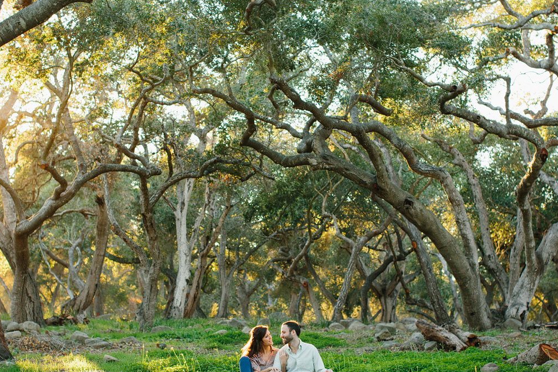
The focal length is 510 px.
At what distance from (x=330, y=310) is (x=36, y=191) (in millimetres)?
22026

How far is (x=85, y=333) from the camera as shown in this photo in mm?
11843

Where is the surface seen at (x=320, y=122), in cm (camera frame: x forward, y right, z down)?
(1150, 92, -140)

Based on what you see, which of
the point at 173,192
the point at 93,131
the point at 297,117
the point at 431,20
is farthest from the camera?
the point at 173,192

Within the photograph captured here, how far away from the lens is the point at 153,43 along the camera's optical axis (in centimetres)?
1260

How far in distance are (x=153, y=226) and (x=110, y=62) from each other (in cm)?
477

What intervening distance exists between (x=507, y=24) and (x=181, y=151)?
9.64 metres

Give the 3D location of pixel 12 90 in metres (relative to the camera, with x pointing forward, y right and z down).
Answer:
(16.06, -8.34, -2.99)

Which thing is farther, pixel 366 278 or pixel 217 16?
pixel 366 278

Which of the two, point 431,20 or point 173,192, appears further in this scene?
point 173,192

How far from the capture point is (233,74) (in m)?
16.9

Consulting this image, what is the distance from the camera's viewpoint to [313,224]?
2211cm

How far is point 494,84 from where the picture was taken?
14.3 m

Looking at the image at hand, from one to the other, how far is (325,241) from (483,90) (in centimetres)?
1321

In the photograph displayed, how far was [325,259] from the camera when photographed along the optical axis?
27696 millimetres

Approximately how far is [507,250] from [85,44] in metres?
19.3

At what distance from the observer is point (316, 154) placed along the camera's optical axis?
1142 centimetres

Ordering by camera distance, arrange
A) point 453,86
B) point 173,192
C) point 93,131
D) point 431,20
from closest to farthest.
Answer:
point 453,86 < point 431,20 < point 93,131 < point 173,192

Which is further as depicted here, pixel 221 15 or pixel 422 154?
pixel 422 154

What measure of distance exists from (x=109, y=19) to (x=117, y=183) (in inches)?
373

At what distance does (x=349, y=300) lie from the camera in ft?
87.9

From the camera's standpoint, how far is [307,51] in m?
14.5

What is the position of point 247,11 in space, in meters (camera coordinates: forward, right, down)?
(11.35, -0.69, -3.84)
